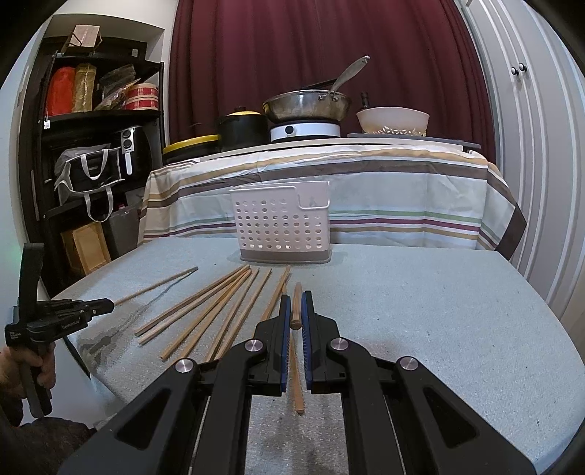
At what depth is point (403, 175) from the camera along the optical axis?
0.468 meters

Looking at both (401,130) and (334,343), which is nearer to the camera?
(334,343)

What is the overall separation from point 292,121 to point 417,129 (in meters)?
0.384

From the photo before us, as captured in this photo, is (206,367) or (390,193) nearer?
(206,367)

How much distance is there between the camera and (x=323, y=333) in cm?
8.8

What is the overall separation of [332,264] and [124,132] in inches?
46.17

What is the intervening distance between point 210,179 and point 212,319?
20.39 inches

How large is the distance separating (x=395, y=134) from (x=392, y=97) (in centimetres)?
48.8

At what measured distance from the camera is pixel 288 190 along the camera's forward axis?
0.370 metres

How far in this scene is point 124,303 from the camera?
0.303 meters

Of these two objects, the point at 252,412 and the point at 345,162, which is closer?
the point at 252,412

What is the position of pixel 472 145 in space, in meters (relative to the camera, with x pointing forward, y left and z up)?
(0.440, -0.511, 0.291)

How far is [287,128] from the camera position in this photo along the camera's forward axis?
631mm

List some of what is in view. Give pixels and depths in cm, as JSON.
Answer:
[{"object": "perforated utensil caddy", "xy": [282, 227], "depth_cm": 40.0}, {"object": "striped cloth", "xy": [366, 182], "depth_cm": 50.6}]

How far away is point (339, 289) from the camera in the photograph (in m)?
0.319

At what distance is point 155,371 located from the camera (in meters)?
0.185

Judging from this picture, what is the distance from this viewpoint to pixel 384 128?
521mm

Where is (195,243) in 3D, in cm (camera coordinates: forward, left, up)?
(56.8, 26.9, 0.9)
